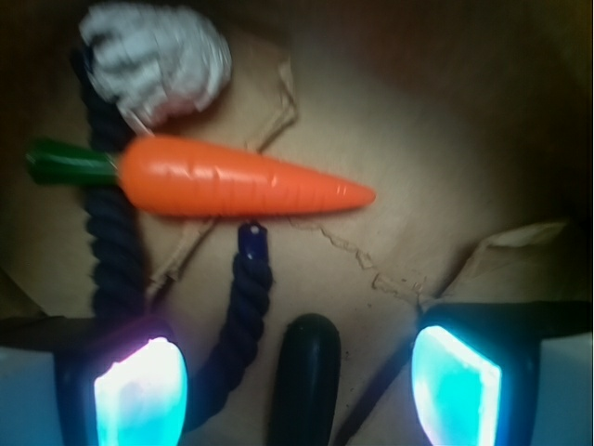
I'm checking: the pickle further than 20 cm from the camera? Write 1 for yes and 0 for no. Don't guess: give missing if it isn't shown.
=> 0
How far does the camera sit from point (472, 163)? Report lengths in centimetres. No need to be exact. Digits only.
=> 14
At which pixel can you see the carrot, and how far away, in centimetres? Don't guess: give missing if it isn't shown.
=> (241, 186), 12 cm
